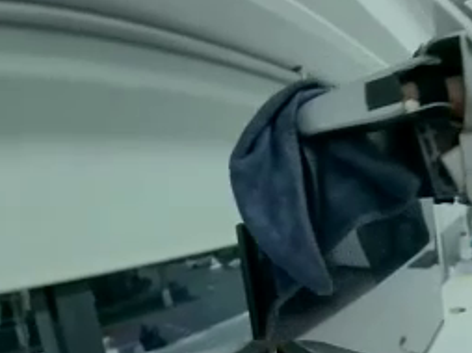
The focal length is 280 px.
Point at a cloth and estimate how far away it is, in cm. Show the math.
Location: (301, 192)
Edge pixels: (255, 242), (356, 136)
Size in pixels = sqrt((356 - 255)^2 + (242 - 136)^2) = 146 px
Physical size: about 10.2 cm
Depth = focal length * physical size / size in pixels = 280 * 10.2 / 146 = 19.6 cm
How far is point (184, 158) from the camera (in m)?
0.70
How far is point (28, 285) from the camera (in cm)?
41.6
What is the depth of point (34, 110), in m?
0.47
